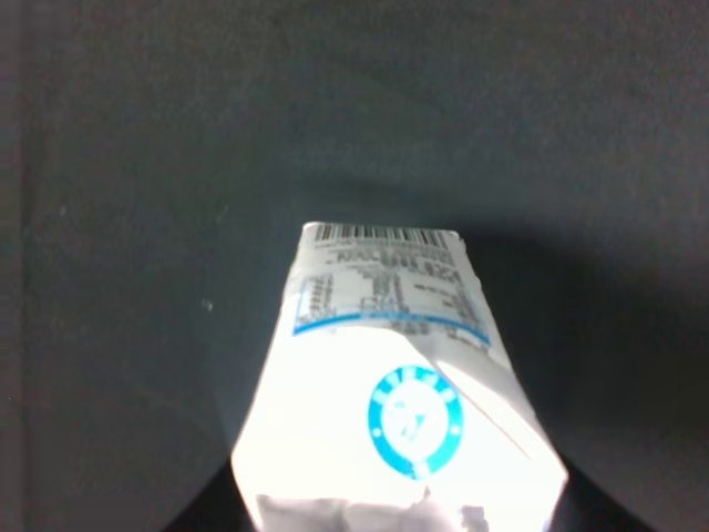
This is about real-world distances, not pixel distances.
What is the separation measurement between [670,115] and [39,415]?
25.4 centimetres

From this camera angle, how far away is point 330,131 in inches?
8.99

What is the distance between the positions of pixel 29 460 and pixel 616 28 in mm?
268

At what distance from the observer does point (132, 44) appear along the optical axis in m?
0.22

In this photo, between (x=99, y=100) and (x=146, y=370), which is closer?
(x=99, y=100)

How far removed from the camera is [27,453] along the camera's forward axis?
268 mm

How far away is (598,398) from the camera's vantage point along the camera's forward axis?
251 mm

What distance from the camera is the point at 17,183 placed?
23.8cm

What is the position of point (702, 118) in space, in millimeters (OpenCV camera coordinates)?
(116, -50, 223)

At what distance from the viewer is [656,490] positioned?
0.856 feet

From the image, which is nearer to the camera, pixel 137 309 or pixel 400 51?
pixel 400 51

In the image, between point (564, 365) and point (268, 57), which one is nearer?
point (268, 57)

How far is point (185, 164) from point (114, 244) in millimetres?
40

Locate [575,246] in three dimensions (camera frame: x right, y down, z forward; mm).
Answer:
(79, -8, 237)

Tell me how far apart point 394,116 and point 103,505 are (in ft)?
0.63

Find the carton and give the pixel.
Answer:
(399, 399)

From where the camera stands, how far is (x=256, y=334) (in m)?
0.25

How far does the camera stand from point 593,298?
241 mm
